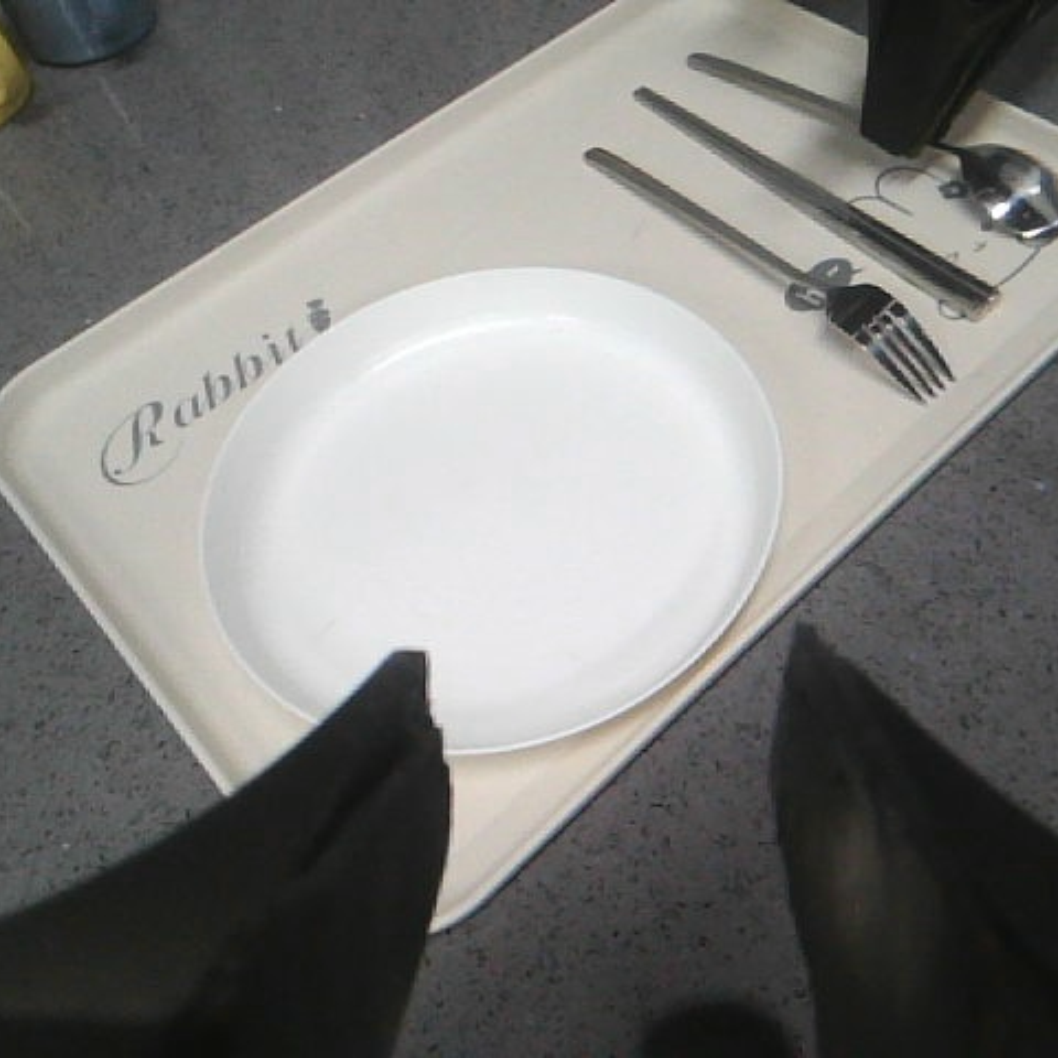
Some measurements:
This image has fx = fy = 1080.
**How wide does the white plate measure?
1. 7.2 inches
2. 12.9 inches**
1. 7.2 inches

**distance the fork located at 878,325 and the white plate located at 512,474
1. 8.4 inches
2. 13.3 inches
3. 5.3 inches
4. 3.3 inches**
3. 5.3 inches

